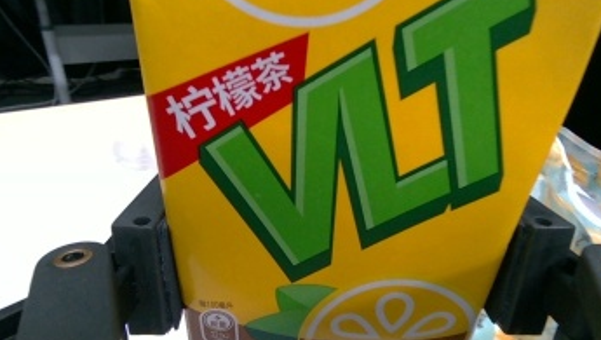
**Question:** Let me know the depth of point (201, 239). No need to be exact. Spell it out.
**Answer:** seventy-four millimetres

**Question:** Find the distance between point (30, 190) and the camera. No need to be exact. Spell it out.
**Answer:** two hundred ninety-seven millimetres

**Question:** please estimate depth for point (438, 225)
No need to be exact. Spell it out.
**Answer:** seventy-two millimetres

**Question:** please estimate depth for point (340, 115)
No need to be exact. Spell it out.
**Answer:** sixty-two millimetres

**Question:** Which has the lower depth value, point (25, 267) or point (528, 236)?
**Answer:** point (528, 236)

